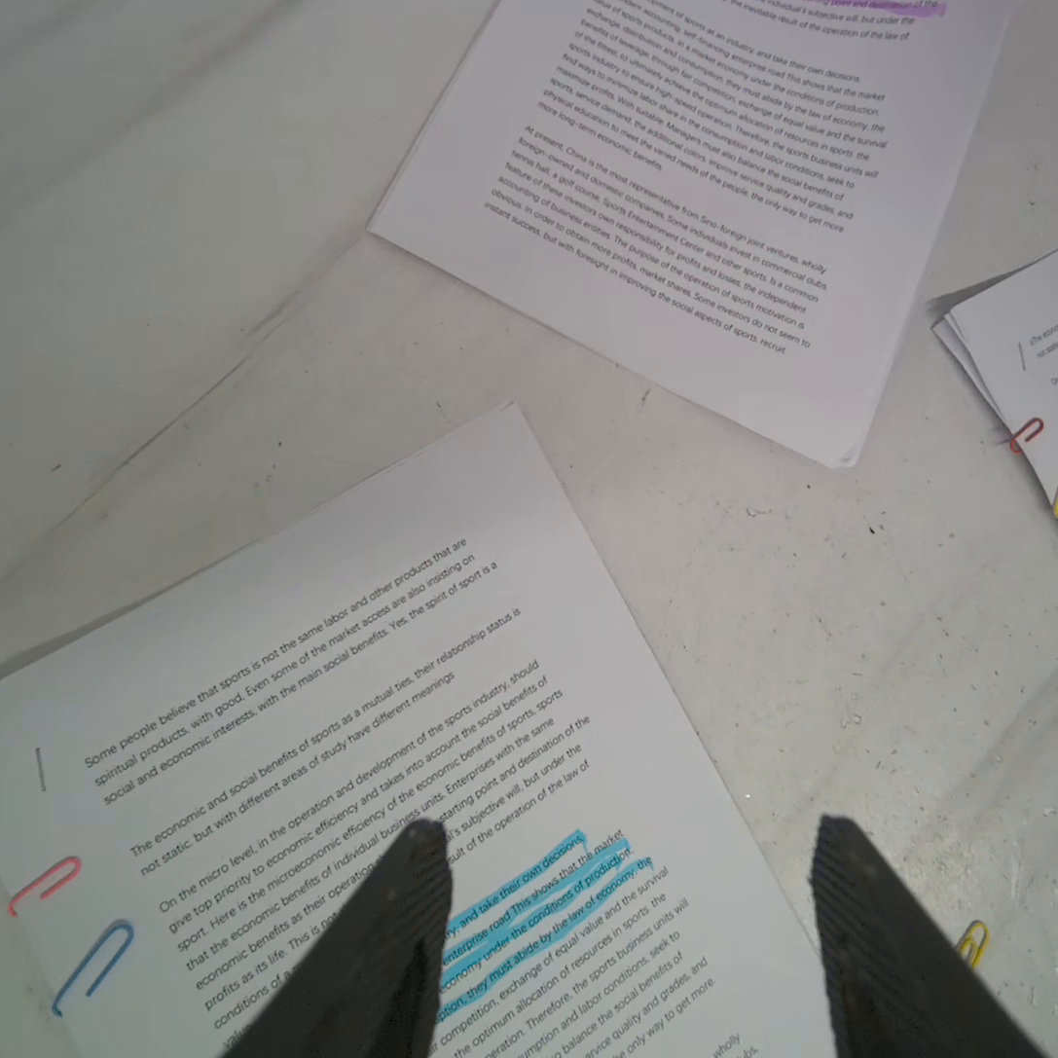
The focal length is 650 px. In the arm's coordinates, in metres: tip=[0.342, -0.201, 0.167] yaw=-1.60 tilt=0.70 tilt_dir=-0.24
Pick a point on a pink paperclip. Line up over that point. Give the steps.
Pink paperclip: pixel (46, 884)
Going straight down, the gripper lands at: (546, 717)
Gap right in the image ≈ -0.158 m
Gap up in the image ≈ -0.045 m
Image right, in the arm's axes = (cos(yaw), sin(yaw)) = (cos(-1.60), sin(-1.60)) = (-0.029, -1.000)
Image up, in the arm's axes = (-sin(yaw), cos(yaw)) = (1.000, -0.029)
Move = gap right × image right + gap up × image up = -0.158 × (-0.029, -1.000) + (-0.045) × (1.000, -0.029) = (-0.040, 0.159) m
Goal = tip + move = (0.342, -0.201) + (-0.040, 0.159) = (0.302, -0.042) m
Distance to move = √((-0.040)² + 0.159²) = 0.164 m
Lined up already (within 0.02 m)? 0.164 ≥ 0.02, so no
